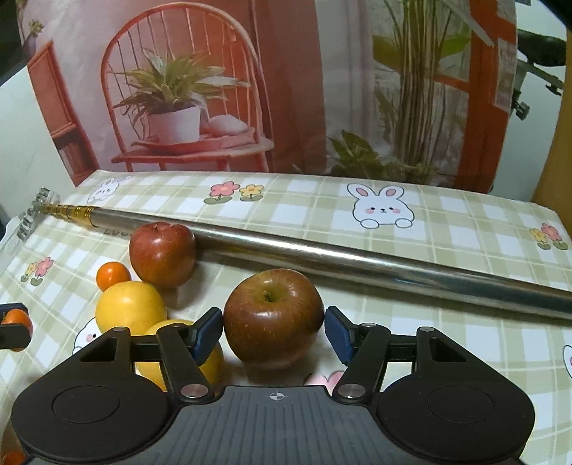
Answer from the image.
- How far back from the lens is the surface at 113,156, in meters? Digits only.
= 0.63
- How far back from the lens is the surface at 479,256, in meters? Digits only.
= 0.21
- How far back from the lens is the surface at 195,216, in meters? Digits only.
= 0.31
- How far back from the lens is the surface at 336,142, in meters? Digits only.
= 0.49
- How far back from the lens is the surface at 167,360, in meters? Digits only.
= 0.07
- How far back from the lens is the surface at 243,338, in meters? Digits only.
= 0.12
